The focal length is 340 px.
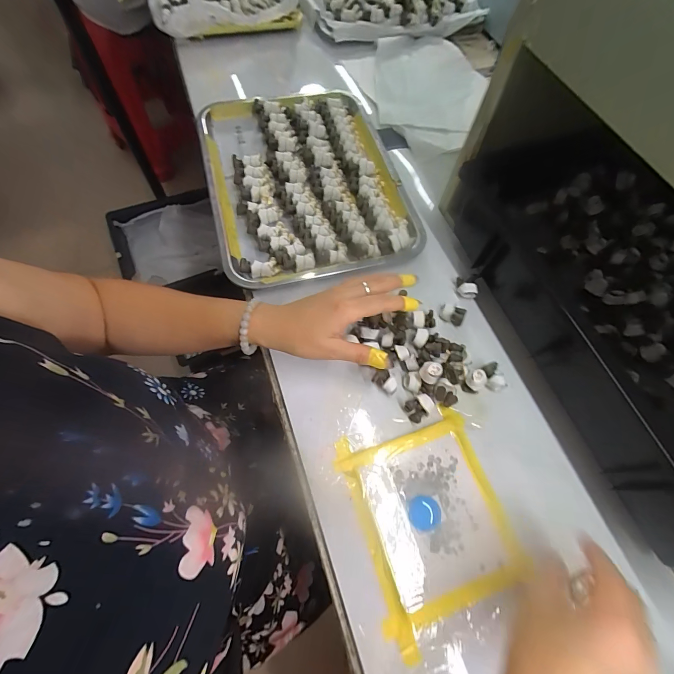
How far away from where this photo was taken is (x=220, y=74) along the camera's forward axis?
0.65 m

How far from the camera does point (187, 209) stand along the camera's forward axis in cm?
110.6

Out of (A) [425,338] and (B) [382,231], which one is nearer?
(A) [425,338]

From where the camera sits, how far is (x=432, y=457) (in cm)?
34.5

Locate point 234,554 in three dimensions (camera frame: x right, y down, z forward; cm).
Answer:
(-7.6, 16.1, 24.9)

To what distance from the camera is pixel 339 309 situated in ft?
1.01

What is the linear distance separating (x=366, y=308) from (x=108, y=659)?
270 mm

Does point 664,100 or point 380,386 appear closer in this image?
point 664,100

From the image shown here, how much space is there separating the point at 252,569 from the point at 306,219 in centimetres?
45.7

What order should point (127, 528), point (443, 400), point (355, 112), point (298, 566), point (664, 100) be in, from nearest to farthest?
1. point (127, 528)
2. point (664, 100)
3. point (443, 400)
4. point (298, 566)
5. point (355, 112)

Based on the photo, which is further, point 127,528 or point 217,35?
point 217,35

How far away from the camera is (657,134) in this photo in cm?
23.8

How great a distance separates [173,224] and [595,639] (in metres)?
1.20

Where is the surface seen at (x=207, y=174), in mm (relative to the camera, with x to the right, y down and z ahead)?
(-183, -231, 479)

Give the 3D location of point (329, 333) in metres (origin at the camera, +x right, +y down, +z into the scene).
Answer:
(-0.007, -0.003, 0.310)

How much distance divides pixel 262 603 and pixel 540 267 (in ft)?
1.81

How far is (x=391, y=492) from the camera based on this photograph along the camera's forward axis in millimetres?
329

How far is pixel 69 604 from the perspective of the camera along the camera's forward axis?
16.2cm

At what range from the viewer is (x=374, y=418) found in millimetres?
362

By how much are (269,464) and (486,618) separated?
1.011 ft

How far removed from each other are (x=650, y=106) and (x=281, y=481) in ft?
1.75

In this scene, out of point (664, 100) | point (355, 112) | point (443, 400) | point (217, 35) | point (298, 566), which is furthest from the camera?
point (217, 35)

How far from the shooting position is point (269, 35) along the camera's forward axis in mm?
719
